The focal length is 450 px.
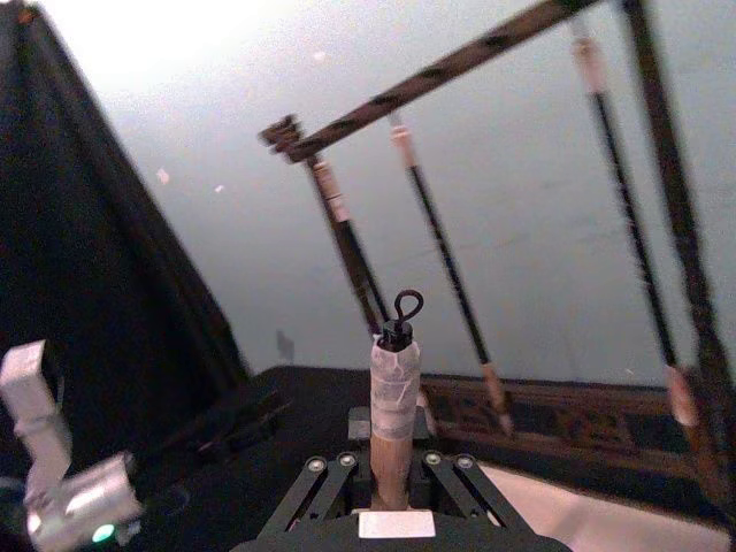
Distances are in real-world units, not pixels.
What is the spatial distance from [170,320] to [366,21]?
30.14 inches

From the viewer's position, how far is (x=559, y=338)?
49.5 centimetres

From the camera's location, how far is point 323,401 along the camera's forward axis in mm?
707

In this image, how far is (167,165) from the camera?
0.896 metres

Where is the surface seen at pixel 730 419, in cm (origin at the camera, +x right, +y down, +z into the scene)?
(20.0, 7.8, 24.6)

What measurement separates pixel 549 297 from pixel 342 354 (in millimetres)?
410

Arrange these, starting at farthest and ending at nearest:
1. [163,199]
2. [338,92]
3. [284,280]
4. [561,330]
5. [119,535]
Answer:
[163,199]
[284,280]
[338,92]
[561,330]
[119,535]

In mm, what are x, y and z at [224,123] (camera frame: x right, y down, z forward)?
(-222, -242, 715)

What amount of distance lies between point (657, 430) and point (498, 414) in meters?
0.104

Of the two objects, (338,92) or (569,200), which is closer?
(569,200)

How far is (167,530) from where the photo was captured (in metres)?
0.559

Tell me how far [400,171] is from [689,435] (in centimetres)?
37.9

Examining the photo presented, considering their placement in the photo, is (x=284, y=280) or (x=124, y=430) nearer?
(x=284, y=280)

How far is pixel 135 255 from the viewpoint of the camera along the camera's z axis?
3.173ft

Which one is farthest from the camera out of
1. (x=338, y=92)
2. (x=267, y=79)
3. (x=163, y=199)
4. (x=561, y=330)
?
(x=163, y=199)

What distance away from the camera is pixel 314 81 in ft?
1.830

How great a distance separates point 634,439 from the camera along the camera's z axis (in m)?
0.299

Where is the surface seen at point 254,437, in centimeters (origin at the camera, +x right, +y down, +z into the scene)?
(-9.7, 14.2, 39.7)

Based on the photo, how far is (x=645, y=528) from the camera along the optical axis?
314 millimetres

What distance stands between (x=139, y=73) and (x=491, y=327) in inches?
29.52

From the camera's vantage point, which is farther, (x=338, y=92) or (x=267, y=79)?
(x=267, y=79)

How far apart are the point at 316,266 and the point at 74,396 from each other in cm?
53.2

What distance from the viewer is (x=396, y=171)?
1.769 ft
